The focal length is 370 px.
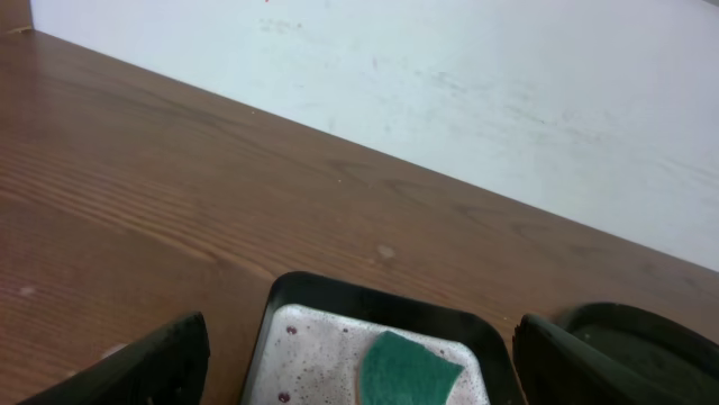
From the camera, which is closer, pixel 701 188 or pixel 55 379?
pixel 55 379

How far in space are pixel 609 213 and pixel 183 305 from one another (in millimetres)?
677

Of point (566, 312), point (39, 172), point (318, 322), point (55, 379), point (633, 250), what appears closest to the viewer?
point (55, 379)

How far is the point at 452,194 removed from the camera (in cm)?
57.6

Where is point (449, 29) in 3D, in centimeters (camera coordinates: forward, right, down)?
(51.5, 12.4, -24.5)

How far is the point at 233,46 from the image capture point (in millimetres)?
554

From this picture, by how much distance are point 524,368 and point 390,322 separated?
21.6 centimetres

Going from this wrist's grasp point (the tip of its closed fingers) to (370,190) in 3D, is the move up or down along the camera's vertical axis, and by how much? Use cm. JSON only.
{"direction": "up", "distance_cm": 5.0}

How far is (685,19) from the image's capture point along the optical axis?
1.594ft

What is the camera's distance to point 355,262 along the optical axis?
0.37 m

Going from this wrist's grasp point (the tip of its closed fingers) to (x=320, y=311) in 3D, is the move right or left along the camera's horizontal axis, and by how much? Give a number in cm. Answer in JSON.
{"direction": "left", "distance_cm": 3.2}

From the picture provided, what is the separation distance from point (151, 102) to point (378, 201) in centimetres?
34.5

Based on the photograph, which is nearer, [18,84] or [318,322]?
[318,322]

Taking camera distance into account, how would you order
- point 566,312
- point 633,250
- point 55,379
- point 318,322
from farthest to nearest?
1. point 633,250
2. point 566,312
3. point 318,322
4. point 55,379

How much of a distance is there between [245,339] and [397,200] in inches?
11.46

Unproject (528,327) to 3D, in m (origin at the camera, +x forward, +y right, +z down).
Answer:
(0.089, 0.041, 0.031)

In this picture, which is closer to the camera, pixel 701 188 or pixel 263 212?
pixel 263 212

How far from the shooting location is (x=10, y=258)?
0.840 ft

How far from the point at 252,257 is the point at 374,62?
0.36m

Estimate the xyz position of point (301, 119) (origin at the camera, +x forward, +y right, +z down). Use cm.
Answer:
(60.3, -10.0, -13.7)

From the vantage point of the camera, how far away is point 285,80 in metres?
0.57

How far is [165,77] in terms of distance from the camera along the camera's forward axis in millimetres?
588

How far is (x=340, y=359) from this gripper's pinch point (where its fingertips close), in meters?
0.19

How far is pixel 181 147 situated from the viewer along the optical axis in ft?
1.44

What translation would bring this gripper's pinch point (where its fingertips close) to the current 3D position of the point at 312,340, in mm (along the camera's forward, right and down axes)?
(175, -36, 68)

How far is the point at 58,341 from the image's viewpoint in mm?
223

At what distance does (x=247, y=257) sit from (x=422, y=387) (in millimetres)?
185
